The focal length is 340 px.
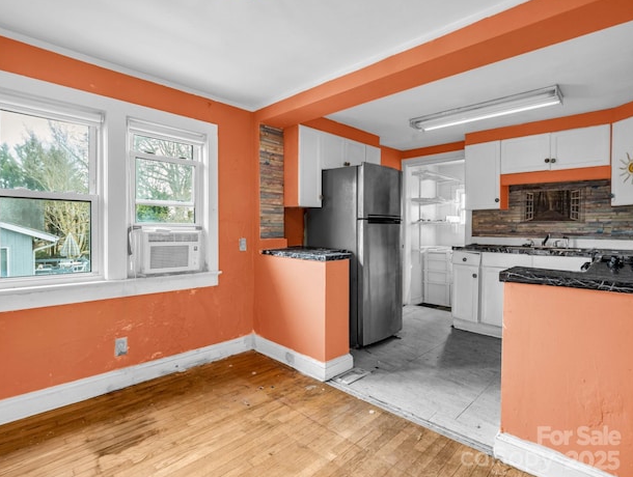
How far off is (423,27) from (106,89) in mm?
2317

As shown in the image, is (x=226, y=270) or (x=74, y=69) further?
(x=226, y=270)

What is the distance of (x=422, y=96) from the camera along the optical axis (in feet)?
10.5

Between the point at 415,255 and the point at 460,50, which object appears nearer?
the point at 460,50

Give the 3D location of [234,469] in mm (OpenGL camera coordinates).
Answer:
(-445, -1243, -1847)

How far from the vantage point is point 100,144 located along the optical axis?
263 centimetres

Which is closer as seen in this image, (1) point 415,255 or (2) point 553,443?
(2) point 553,443

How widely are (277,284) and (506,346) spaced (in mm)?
2041

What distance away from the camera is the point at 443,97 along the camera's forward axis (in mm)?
3242

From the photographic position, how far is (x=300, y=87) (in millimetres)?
2998

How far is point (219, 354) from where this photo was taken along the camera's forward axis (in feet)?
10.9

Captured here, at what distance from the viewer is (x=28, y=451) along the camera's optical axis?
6.45 ft

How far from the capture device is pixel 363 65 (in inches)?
99.8

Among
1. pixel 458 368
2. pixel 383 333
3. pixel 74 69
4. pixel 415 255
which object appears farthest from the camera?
pixel 415 255

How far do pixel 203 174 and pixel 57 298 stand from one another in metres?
1.51

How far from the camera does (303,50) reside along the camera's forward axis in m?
2.39

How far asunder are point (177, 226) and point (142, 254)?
0.40 meters

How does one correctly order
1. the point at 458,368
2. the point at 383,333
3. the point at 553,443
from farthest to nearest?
the point at 383,333 → the point at 458,368 → the point at 553,443

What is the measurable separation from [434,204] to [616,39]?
4182 mm

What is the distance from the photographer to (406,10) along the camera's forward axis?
1945 mm

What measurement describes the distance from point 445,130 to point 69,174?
3915 millimetres

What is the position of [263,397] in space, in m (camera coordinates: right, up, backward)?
(-0.40, -1.20, -2.59)

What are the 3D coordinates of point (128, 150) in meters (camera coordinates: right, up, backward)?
(-1.53, 0.71, -2.77)
